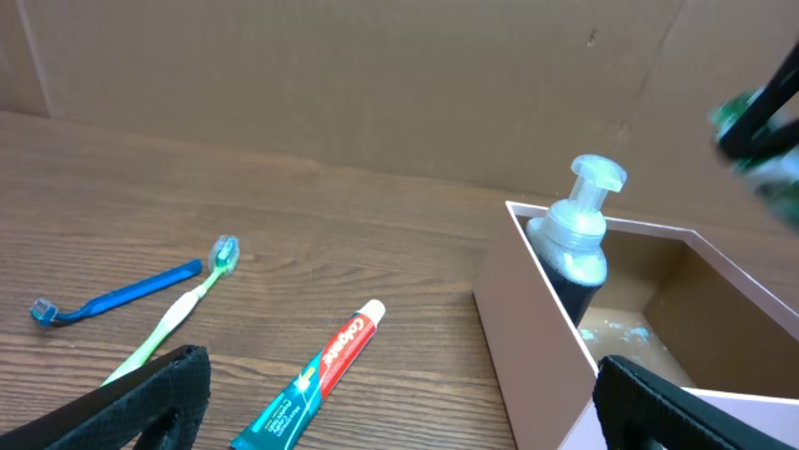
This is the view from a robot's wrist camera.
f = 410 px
I need to center on the green toothbrush at (x=222, y=258). Shift left or right? Tell me briefly. -> Measured against the claw, the green toothbrush at (x=222, y=258) lies left.
I need to center on the toothpaste tube at (x=284, y=423). Shift left or right? Tell me briefly. -> Measured against the claw, the toothpaste tube at (x=284, y=423) lies left.
I need to center on the bottle at (x=564, y=235). Shift left or right? Tell me briefly. -> Measured against the claw, the bottle at (x=564, y=235) lies right.
I need to center on the box at (x=683, y=314). Shift left or right? Tell me briefly. -> Measured against the claw, the box at (x=683, y=314) lies right.
